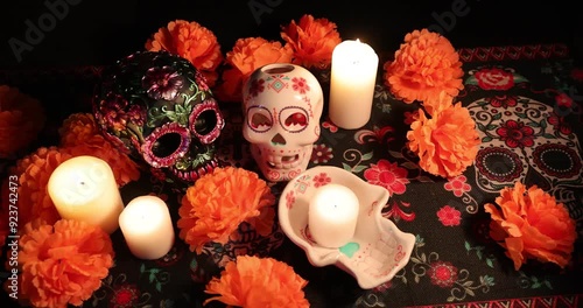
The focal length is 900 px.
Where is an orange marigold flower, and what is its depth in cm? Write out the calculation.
Location: (224, 207)
Opposite edges: (177, 224), (269, 189)
Apparent size = √((269 - 177)² + (224 - 189)²) = 98 px
Actual size ≈ 10.8 cm
Depth = focal length × actual size / apparent size = 900 × 10.8 / 98 = 99.2 cm
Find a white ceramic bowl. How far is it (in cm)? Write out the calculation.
Location: (369, 233)
Opposite edges: (287, 184), (402, 266)
Apparent size = √((402 - 287)² + (266 - 184)²) = 141 px
Actual size ≈ 15.6 cm
Depth = focal length × actual size / apparent size = 900 × 15.6 / 141 = 99.6 cm
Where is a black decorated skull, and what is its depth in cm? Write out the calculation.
Location: (160, 113)
Opposite edges: (112, 67), (216, 166)
Apparent size = √((216 - 112)² + (166 - 67)²) = 144 px
Actual size ≈ 15.4 cm
Depth = focal length × actual size / apparent size = 900 × 15.4 / 144 = 96.2 cm
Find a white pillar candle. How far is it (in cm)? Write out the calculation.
Location: (352, 84)
Opposite edges: (348, 128), (357, 40)
Apparent size = √((357 - 348)² + (128 - 40)²) = 88 px
Actual size ≈ 10.7 cm
Depth = focal length × actual size / apparent size = 900 × 10.7 / 88 = 109.4 cm
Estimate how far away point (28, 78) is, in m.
1.19
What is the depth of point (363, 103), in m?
1.10
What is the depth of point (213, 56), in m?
1.15
